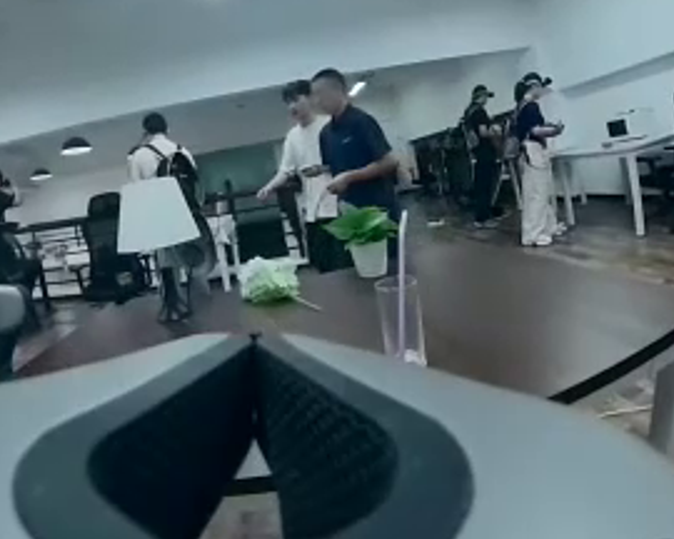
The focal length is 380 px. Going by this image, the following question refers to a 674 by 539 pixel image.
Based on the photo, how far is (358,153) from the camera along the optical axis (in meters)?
1.799

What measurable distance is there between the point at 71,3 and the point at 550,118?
636.5 cm

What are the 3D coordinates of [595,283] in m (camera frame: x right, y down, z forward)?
(0.508, 0.050, 0.714)

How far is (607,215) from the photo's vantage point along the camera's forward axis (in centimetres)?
360.8

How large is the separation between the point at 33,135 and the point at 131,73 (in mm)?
1549

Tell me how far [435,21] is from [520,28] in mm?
1219

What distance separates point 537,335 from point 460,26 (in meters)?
4.824

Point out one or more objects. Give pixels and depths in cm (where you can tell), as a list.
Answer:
- cup [403,320]: 56.7 cm
- table [517,310]: 70.2 cm
- straw [403,260]

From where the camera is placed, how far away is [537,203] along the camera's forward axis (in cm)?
341.9

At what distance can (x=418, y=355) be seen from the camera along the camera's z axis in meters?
0.577

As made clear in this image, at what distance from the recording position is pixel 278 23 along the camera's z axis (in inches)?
147.11

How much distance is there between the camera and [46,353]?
0.738 meters

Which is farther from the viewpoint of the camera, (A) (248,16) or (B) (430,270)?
(A) (248,16)

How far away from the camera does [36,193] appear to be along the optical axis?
4257 mm

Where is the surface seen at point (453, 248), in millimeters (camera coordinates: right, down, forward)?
(365, -58, 1204)

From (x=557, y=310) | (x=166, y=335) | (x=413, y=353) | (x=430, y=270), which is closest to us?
(x=413, y=353)

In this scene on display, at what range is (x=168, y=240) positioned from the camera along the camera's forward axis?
0.855 meters

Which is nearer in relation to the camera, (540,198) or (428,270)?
(428,270)
